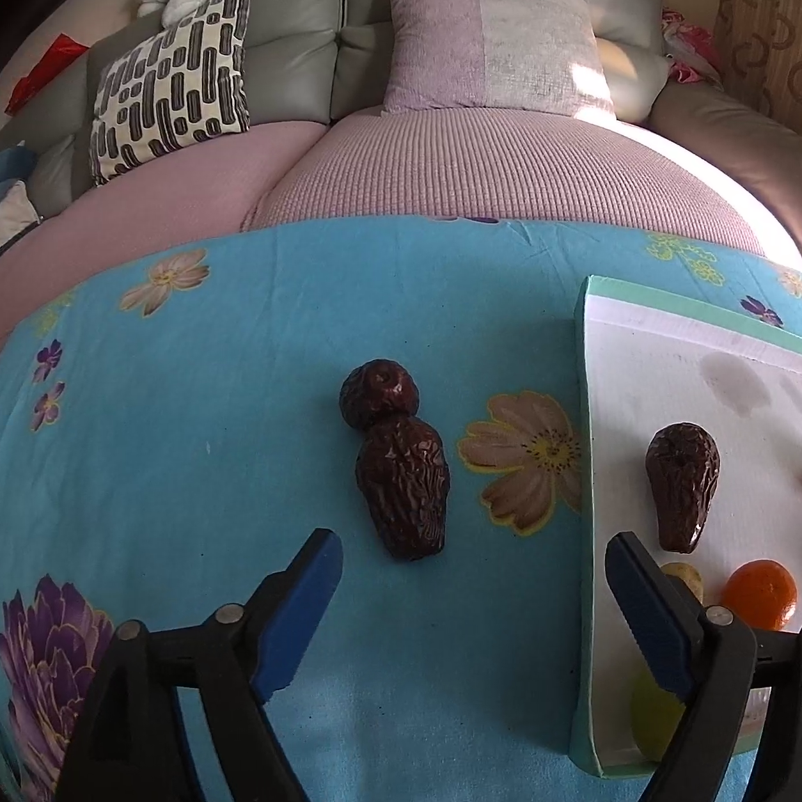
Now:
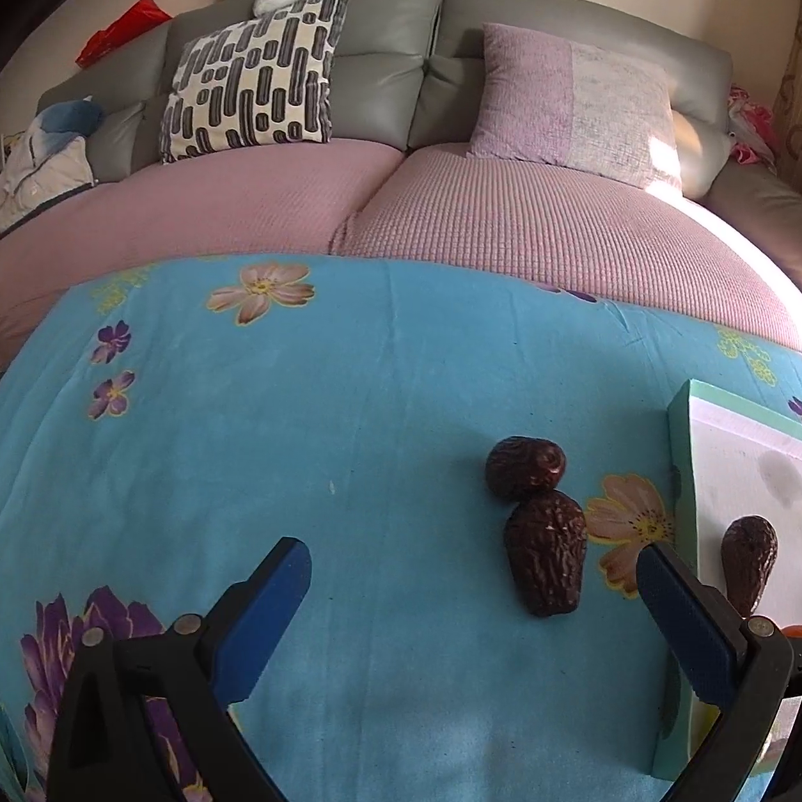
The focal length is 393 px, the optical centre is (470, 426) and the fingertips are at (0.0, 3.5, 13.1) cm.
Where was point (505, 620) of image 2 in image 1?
[366, 566]
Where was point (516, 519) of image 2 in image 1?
[361, 451]
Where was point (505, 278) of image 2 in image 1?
[398, 217]
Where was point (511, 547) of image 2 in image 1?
[360, 482]
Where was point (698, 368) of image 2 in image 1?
[619, 272]
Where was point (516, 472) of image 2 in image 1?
[355, 399]
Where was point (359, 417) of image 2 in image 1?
[234, 378]
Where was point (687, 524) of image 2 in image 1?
[585, 438]
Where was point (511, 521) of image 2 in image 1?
[359, 454]
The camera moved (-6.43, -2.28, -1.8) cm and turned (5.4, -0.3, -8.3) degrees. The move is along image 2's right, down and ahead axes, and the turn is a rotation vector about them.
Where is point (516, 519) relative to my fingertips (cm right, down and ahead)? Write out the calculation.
In image 1: (361, 451)
Lens distortion: small
Without the rotation = (361, 451) rotated by (-5.4, 0.3, 8.3) degrees = (357, 472)
Shift in x = 357 - 516 = -159 px
Pixels from centre = 357 - 470 = -113 px
Depth = (focal length × move right - pixels from centre × move ahead) / shift = (393 × (-6.43) - (-113) × (-1.8)) / (-159) = (-2526.99 - 203.4) / (-159) = -2730.39 / (-159) = 17.2 cm
Right of the camera ≈ 2.1 cm
Down from the camera ≈ 4.2 cm
Offset = (right, down, depth) - fingertips = (2.1, 4.2, 17.2) - (0.0, 3.5, 13.1) = (2.1, 0.7, 4.1) cm
If I closed now, would that point be between the fingertips? no
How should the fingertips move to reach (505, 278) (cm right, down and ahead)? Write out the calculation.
In image 1: (398, 217)
Lens distortion: too large to triangulate
Estimated depth ≈ 30.8 cm
Right of the camera ≈ 2.9 cm
Down from the camera ≈ -12.2 cm
Offset = (right, down, depth) - fingertips = (2.9, -12.2, 30.8) - (0.0, 3.5, 13.1) = (2.9, -15.7, 17.7) cm
If I closed now, would that point be between the fingertips? no
